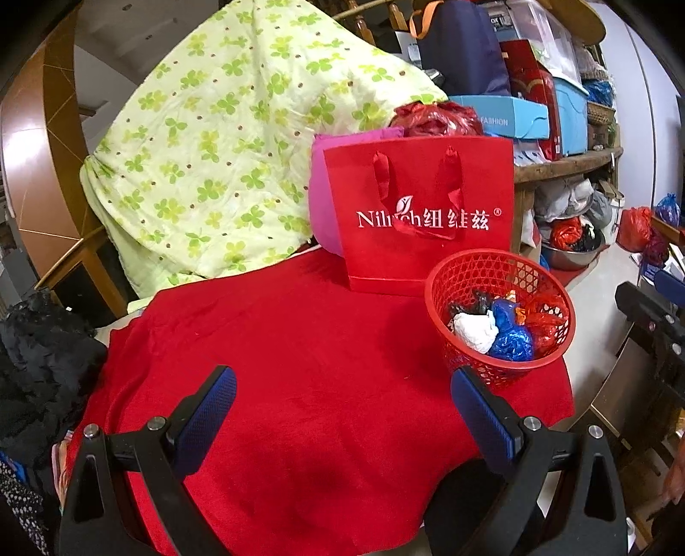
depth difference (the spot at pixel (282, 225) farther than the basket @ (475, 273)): 57.7 cm
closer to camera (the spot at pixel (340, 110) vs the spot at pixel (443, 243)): The spot at pixel (443, 243)
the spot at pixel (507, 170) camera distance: 33.6 cm
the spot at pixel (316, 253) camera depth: 86.3 cm
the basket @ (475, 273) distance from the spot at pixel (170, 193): 111.2 cm
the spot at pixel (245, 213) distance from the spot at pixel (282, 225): 16.8 cm
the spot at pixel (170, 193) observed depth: 86.2 cm
